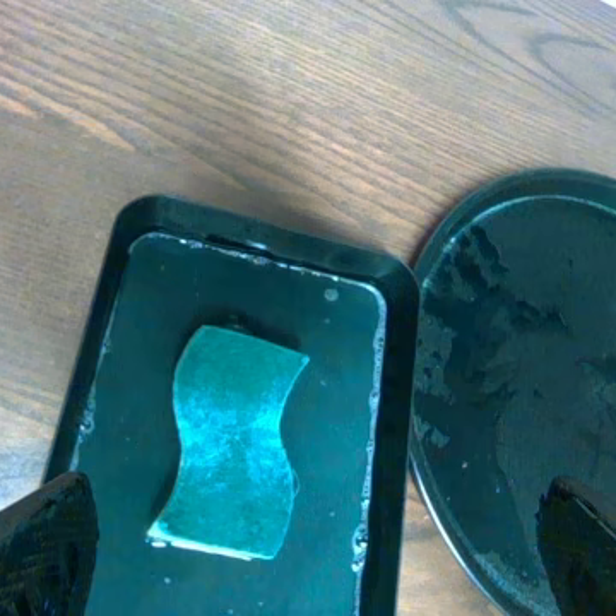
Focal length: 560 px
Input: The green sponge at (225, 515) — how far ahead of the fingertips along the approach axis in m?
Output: 0.141
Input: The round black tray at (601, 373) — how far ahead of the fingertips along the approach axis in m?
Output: 0.289
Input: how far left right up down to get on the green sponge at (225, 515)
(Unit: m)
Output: 0.049 to the left, 0.152 down
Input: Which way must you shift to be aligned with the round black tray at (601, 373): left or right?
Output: right
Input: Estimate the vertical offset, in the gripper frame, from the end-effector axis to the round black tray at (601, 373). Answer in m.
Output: 0.159 down
